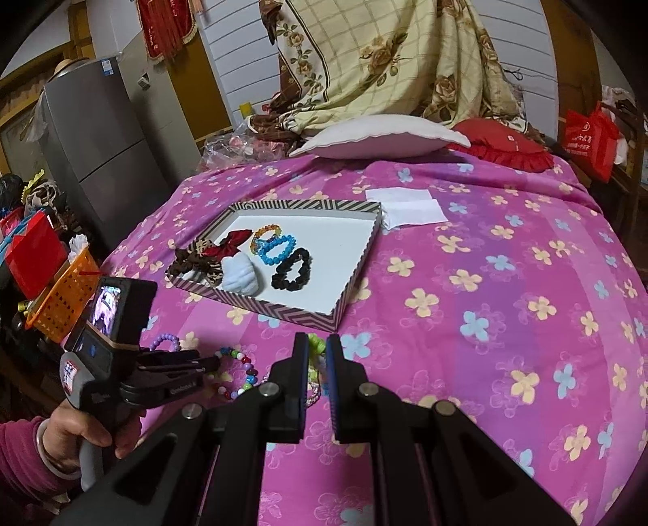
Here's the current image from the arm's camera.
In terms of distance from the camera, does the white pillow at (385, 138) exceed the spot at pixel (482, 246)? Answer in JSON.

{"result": true}

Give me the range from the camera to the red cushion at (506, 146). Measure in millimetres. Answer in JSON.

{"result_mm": 438}

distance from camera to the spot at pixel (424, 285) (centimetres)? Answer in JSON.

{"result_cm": 28.9}

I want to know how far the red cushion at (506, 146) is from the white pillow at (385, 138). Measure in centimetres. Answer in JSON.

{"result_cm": 35.8}

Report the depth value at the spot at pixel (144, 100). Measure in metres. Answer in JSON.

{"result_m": 1.165}

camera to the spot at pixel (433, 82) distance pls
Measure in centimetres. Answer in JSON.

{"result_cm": 63.6}

